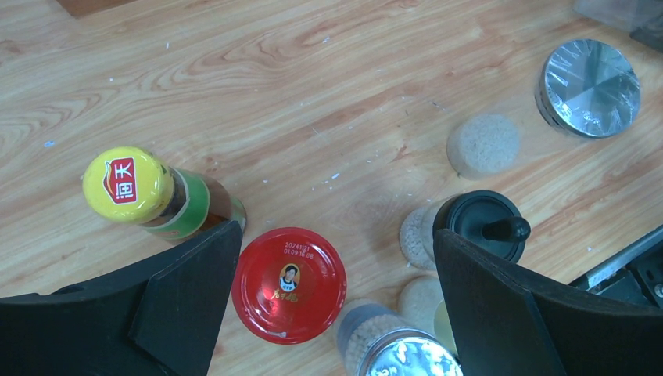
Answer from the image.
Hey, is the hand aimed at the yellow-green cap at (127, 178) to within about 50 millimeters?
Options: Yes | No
No
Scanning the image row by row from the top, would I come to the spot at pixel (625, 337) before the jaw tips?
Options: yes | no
no
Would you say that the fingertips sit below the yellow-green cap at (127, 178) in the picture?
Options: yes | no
yes
